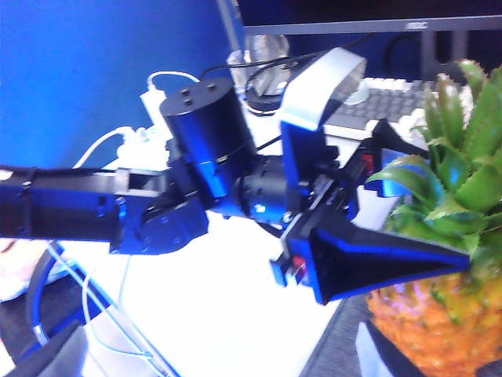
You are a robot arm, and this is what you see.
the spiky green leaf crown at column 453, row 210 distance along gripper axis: 0.108 m
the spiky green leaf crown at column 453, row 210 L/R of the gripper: right
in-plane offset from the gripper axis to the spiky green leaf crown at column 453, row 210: right by 0.120 m, down by 0.036 m
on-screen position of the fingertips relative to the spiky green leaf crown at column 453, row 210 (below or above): below
